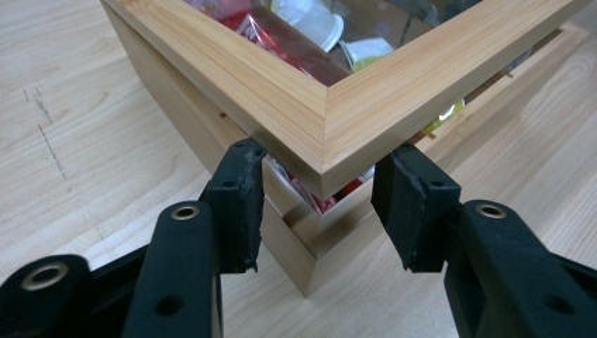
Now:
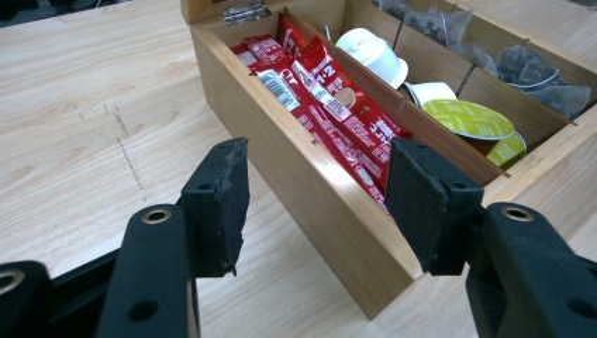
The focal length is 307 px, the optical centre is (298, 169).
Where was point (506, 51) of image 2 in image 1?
[451, 0]
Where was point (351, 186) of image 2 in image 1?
hidden
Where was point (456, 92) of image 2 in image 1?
[395, 48]
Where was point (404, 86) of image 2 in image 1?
[339, 45]
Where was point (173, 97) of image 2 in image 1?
[103, 77]
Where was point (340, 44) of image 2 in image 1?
[273, 4]
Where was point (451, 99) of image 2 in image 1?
[386, 55]
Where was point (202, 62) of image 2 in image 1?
[119, 35]
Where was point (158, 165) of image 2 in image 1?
[84, 152]
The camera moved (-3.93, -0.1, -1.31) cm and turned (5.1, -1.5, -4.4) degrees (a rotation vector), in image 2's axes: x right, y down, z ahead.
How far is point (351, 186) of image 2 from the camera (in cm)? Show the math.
Match in image 1: hidden, so can't triangulate
Estimated depth ~ 14.4 cm
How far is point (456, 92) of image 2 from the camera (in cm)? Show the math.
Match in image 1: (395, 48)
Lens distortion: small
Corrected for the turn = (395, 48) rotated by (-5.1, 1.5, 4.4) degrees = (409, 85)
Disparity in x = 409 - 456 = -47 px
Pixels from centre = 409 - 298 = 111 px
Depth = (focal length * move right - pixels from centre * move ahead) / disparity = (307 * (-3.93) - 111 * (-1.31)) / (-47) = (-1206.51 - (-145.41)) / (-47) = -1061.1 / (-47) = 22.6 cm
